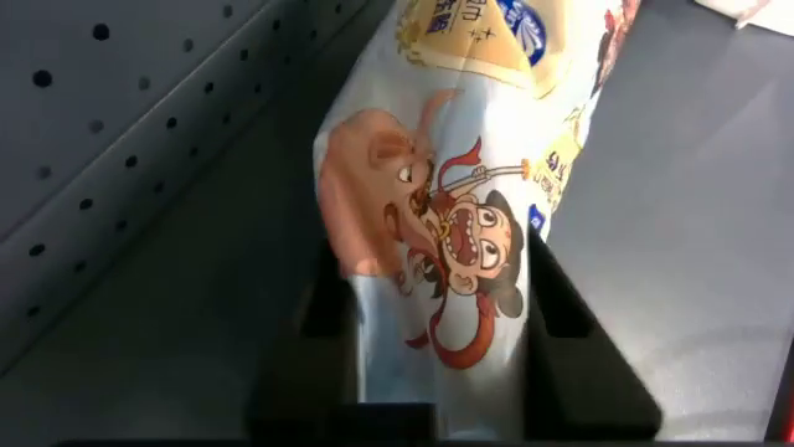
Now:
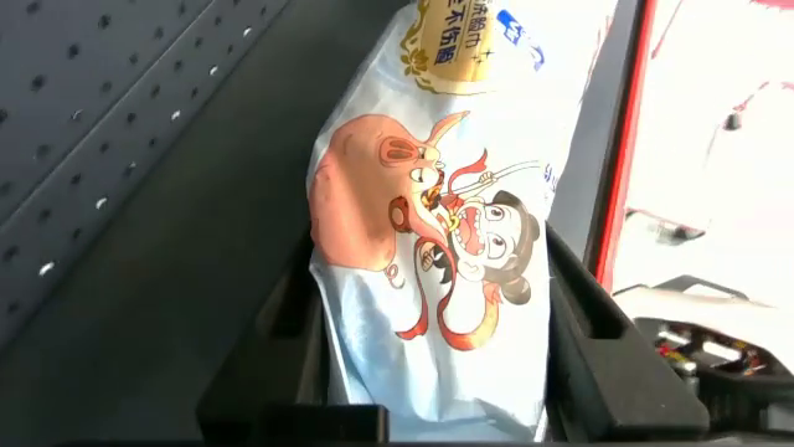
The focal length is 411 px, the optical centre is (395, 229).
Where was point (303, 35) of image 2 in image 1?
out of view
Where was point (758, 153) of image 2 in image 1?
out of view
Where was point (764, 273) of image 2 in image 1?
out of view
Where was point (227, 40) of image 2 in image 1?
out of view
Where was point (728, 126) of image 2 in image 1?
out of view
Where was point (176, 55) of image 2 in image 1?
out of view
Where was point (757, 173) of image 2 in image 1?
out of view
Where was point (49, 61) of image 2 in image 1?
out of view
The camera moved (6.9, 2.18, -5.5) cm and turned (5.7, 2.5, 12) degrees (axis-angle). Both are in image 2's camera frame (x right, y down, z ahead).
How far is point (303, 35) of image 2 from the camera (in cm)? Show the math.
In image 1: out of view, so can't triangulate
Estimated depth ≈ 35.1 cm
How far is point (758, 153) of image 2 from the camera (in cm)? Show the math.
In image 1: out of view, so can't triangulate
Estimated depth ≈ 134.7 cm
